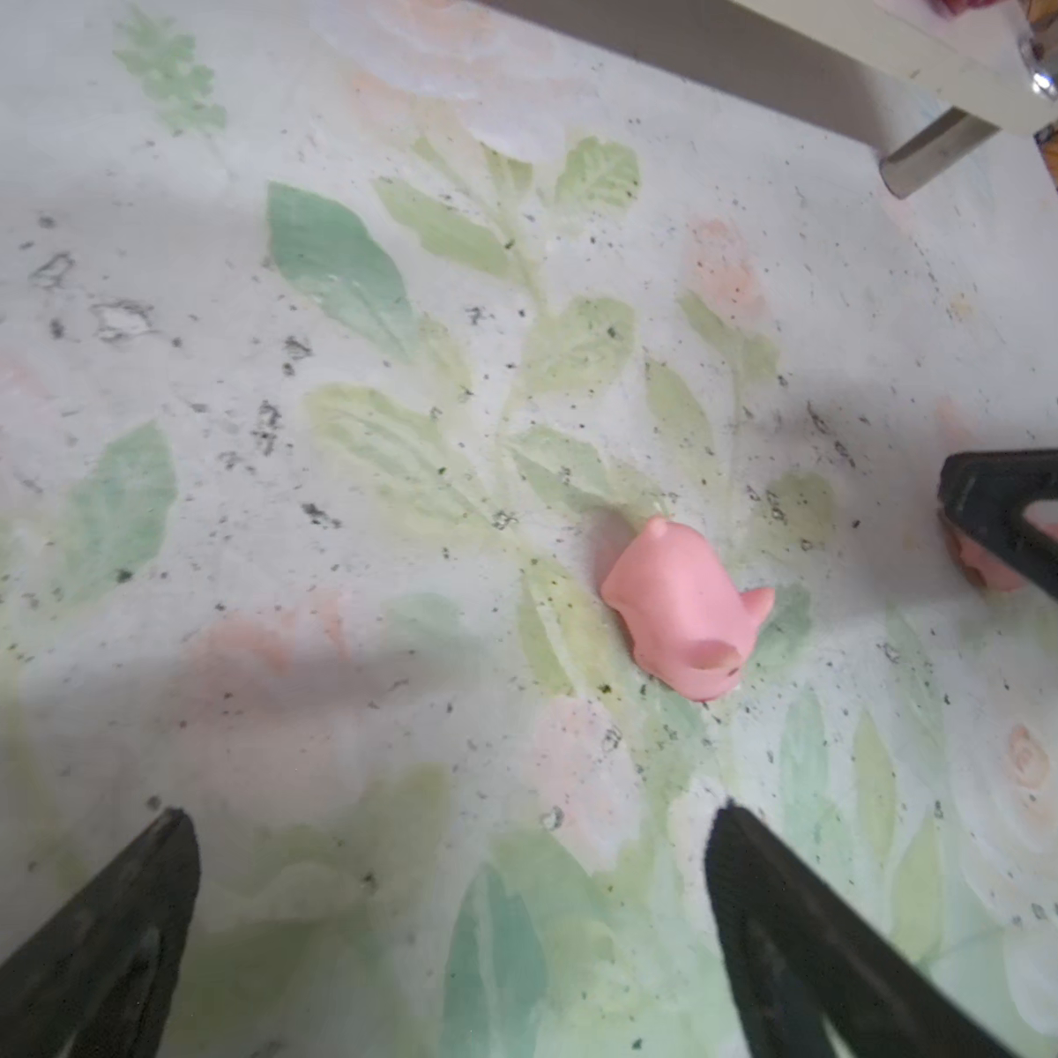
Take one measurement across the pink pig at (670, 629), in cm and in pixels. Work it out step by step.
Actual size ≈ 3.3 cm
Edge pixels: (642, 667), (721, 564)
Size in pixels = √((721 − 642)² + (667 − 564)²) = 130 px
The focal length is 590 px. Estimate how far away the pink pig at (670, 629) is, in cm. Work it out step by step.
Distance = focal length × actual size ÷ size in pixels = 590 × 3.3 ÷ 130 = 15.0 cm
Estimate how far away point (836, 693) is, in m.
0.201
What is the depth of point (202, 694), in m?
0.119
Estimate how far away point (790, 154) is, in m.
0.289
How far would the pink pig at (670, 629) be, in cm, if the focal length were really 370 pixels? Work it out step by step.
Distance = focal length × actual size ÷ size in pixels = 370 × 3.3 ÷ 130 = 9.4 cm
